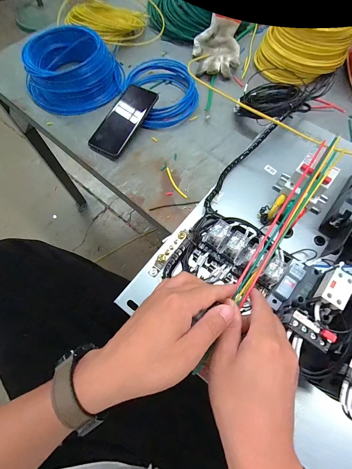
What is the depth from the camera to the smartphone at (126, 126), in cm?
51.6
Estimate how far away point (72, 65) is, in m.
0.505
